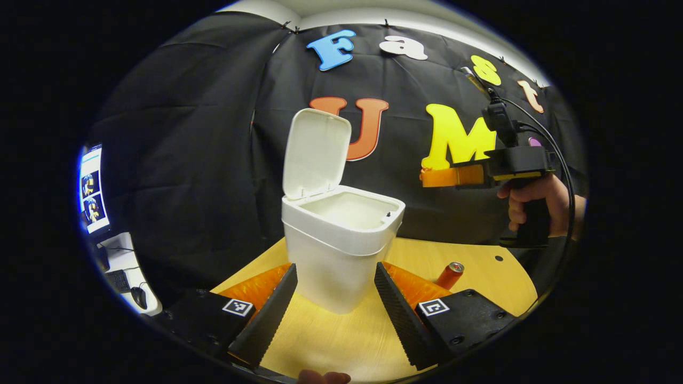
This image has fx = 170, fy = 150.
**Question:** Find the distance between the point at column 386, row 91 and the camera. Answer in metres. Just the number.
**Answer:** 0.530

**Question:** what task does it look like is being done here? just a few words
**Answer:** putting a can in the bin

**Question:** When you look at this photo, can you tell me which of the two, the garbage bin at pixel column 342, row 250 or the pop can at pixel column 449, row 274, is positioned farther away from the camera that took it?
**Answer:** pop can

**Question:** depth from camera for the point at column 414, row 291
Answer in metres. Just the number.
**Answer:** 0.089

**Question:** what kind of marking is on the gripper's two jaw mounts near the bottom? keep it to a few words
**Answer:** black and white square tags

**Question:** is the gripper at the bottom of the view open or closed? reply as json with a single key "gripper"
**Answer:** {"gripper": "open"}

